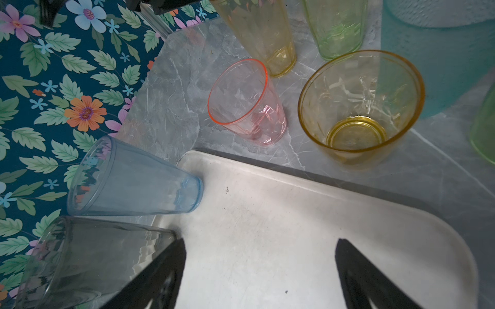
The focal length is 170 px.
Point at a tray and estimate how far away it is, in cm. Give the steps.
Position in the image: (267, 224)
Edge pixels: (178, 229), (453, 229)
Apparent size = 453 - 178 = 275 px
Real size ≈ 32.9 cm
Depth = focal length * real size / apparent size = 170 * 32.9 / 275 = 20.3 cm
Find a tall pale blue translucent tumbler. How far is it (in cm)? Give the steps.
Position in the image: (124, 181)
Edge pixels: (135, 147), (135, 215)
Apparent size = 215 - 147 = 68 px
Real size ≈ 7.9 cm
Depth = focal length * real size / apparent size = 170 * 7.9 / 68 = 19.8 cm
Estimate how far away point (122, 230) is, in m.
0.223
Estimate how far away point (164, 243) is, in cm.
26.6
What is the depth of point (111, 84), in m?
0.588
